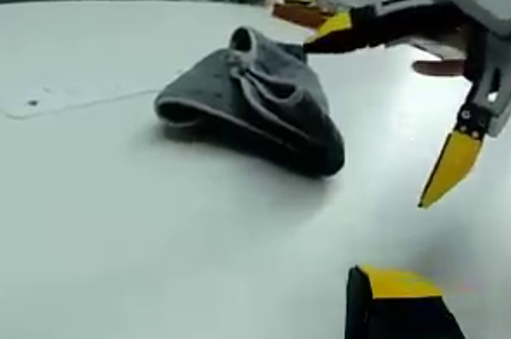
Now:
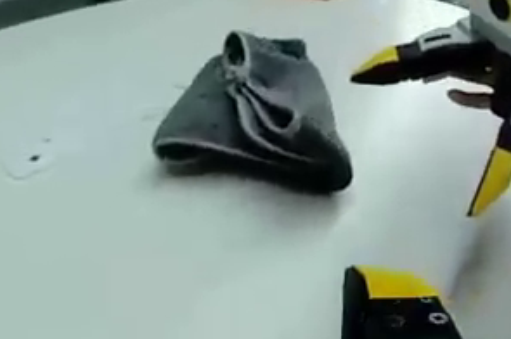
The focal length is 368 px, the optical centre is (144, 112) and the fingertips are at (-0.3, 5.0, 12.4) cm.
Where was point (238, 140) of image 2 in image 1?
[238, 110]
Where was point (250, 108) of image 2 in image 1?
[252, 85]
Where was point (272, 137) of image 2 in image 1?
[273, 107]
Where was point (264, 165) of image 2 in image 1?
[260, 138]
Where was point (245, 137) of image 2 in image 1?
[246, 106]
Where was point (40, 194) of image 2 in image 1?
[35, 138]
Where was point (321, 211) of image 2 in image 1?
[311, 194]
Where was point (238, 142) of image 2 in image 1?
[238, 111]
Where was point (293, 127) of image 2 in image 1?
[295, 98]
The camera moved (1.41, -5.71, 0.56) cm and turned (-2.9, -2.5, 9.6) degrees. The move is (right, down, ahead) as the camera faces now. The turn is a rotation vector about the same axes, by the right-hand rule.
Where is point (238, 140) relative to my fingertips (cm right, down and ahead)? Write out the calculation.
Same point in image 1: (238, 110)
Lens distortion: small
With the camera's turn undone = (238, 110) rotated by (2.9, 2.5, -9.6) degrees = (252, 74)
Disparity in y = 74 − 140 = -66 px
Pixels from centre = 74 − 112 = -38 px
Depth = (focal length × move down − pixels from centre × move ahead) ÷ disparity = (368 × (-5.71) − (-38) × 0.56) ÷ (-66) = (-2101.28 − (-21.28)) ÷ (-66) = -2080 ÷ (-66) = 31.5 cm
Right of the camera ≈ 8.3 cm
Down from the camera ≈ 2.5 cm
Offset = (right, down, depth) − fingertips = (8.3, 2.5, 31.5) − (-0.3, 5.0, 12.4) = (8.6, -2.5, 19.1) cm
Would closing now pinch that exact spot? no
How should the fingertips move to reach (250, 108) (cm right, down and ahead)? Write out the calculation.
Same point in image 1: (252, 85)
Lens distortion: small
With the camera's turn undone = (252, 85) rotated by (2.9, 2.5, -9.6) degrees = (263, 46)
Disparity in y = 46 − 108 = -62 px
Pixels from centre = 46 − 112 = -66 px
Depth = (focal length × move down − pixels from centre × move ahead) ÷ disparity = (368 × (-5.71) − (-66) × 0.56) ÷ (-62) = (-2101.28 − (-36.96)) ÷ (-62) = -2064.32 ÷ (-62) = 33.3 cm
Right of the camera ≈ 9.9 cm
Down from the camera ≈ -0.4 cm
Offset = (right, down, depth) − fingertips = (9.9, -0.4, 33.3) − (-0.3, 5.0, 12.4) = (10.2, -5.4, 20.9) cm
Would closing now pinch that exact spot? no
